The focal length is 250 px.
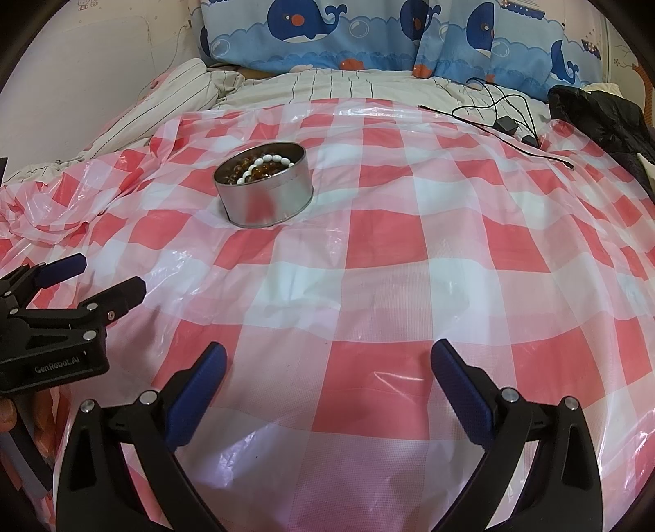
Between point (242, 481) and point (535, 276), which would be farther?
point (535, 276)

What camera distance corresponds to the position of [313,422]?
0.350ft

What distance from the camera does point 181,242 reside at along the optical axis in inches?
7.93

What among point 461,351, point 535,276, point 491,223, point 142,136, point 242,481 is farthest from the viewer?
point 142,136

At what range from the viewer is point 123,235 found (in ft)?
0.640

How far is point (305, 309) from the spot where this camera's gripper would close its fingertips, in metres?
0.032

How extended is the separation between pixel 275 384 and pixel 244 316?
1.96 inches

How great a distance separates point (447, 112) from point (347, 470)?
0.649 meters

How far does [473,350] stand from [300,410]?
0.098 m

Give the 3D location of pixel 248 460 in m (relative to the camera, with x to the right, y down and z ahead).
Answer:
(-0.039, 0.089, 0.091)

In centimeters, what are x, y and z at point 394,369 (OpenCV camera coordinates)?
(3.3, 4.9, 11.9)

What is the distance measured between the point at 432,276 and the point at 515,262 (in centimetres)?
7.5

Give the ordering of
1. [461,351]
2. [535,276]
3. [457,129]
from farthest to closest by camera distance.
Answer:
[457,129]
[535,276]
[461,351]

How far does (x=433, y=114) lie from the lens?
401mm

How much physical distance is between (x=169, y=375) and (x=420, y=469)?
0.153m

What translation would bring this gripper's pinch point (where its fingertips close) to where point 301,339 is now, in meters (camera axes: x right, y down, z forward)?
(-0.017, 0.000, 0.012)

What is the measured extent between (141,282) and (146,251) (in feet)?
0.255

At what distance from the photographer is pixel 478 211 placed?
18.0 cm

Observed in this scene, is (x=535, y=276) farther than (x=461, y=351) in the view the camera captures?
Yes

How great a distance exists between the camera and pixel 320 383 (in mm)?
123

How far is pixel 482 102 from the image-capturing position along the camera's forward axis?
1.535 ft

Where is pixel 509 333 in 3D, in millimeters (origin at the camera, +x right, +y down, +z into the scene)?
(110, 36, 122)

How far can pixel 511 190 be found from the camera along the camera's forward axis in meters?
0.200

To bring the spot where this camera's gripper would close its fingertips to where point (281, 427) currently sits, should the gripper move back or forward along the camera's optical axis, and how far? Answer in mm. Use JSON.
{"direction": "back", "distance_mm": 24}

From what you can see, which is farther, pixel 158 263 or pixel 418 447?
pixel 158 263

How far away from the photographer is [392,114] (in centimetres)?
39.7

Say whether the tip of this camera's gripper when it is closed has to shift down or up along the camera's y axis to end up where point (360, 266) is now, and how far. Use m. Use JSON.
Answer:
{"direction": "up", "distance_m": 0.042}
